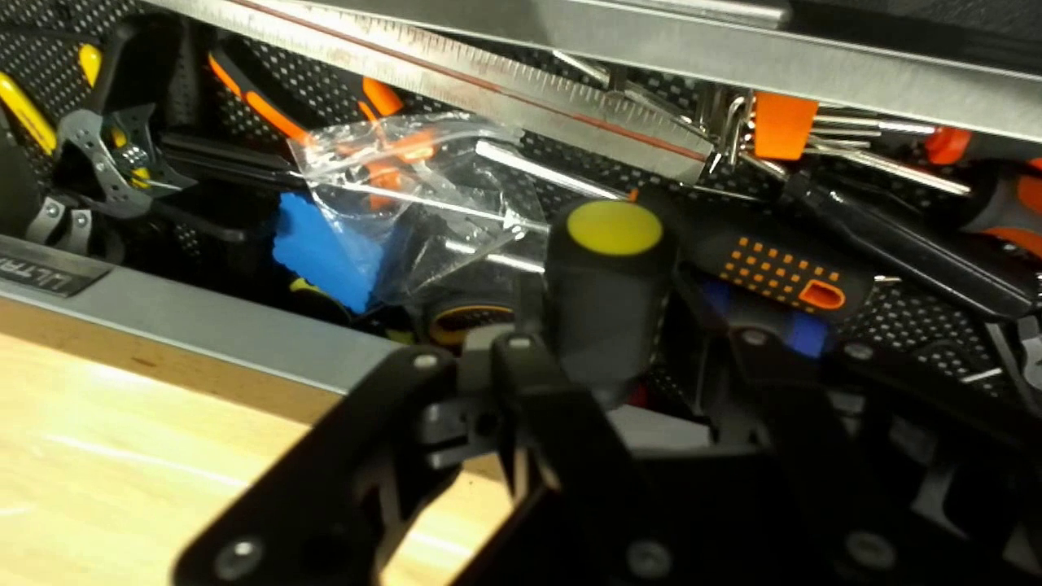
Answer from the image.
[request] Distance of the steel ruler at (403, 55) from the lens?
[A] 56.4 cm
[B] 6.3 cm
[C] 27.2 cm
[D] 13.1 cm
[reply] C
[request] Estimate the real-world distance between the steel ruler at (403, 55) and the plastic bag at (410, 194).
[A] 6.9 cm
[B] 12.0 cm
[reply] A
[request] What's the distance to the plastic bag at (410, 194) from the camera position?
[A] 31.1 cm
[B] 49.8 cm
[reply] A
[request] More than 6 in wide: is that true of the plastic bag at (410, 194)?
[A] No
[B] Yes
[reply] A
